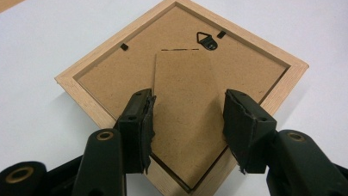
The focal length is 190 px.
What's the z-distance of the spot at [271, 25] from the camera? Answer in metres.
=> Estimated at 0.181 metres.
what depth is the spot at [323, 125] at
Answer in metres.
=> The spot at [323, 125] sits about 0.134 metres away.
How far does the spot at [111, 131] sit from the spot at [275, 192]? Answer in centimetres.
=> Estimated: 6.2 centimetres.
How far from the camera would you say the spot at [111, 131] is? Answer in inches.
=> Estimated at 2.7 inches.
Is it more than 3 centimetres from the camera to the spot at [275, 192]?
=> yes
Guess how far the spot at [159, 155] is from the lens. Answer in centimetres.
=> 8.8 centimetres.
